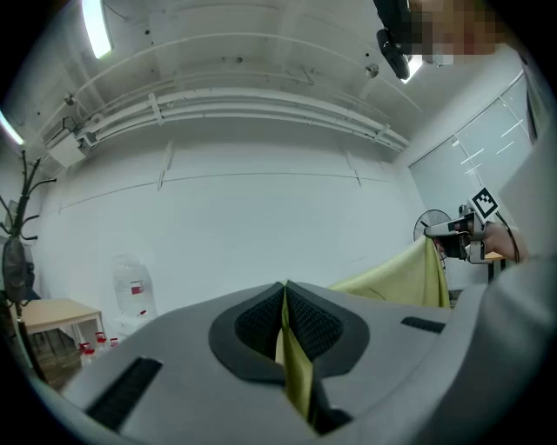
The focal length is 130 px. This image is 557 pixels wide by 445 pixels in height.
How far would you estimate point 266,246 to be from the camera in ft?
3.738

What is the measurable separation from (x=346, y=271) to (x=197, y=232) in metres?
1.499

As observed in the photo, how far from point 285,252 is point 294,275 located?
0.751 ft

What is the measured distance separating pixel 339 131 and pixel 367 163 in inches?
30.81

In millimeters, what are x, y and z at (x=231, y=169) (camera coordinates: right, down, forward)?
(-506, -537, 1282)

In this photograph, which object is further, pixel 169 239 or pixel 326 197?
pixel 326 197

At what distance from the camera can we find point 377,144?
229.2 centimetres

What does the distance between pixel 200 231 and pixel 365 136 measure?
248.2 centimetres

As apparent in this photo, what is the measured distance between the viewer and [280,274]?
1.095 meters

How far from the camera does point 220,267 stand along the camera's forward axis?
1000 mm

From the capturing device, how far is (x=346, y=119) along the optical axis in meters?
1.359

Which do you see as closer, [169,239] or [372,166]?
[169,239]

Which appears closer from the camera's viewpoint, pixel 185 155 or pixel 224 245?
pixel 224 245

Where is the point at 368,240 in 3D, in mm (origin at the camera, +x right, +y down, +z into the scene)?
(1081, 239, 1424)

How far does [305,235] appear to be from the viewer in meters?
1.254

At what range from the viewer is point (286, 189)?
1.360 metres

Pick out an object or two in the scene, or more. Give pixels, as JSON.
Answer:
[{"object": "green strip", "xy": [292, 366]}]

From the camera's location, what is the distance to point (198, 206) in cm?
109.7
